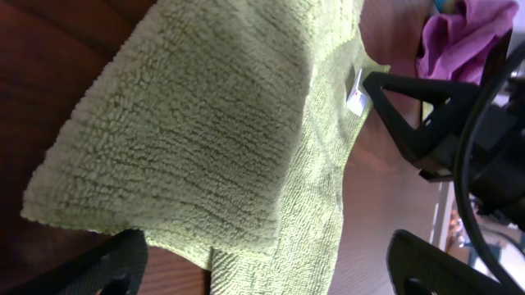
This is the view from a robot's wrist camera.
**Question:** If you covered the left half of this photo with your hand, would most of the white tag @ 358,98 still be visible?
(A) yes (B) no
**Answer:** A

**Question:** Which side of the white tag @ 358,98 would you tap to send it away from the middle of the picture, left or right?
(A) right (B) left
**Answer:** B

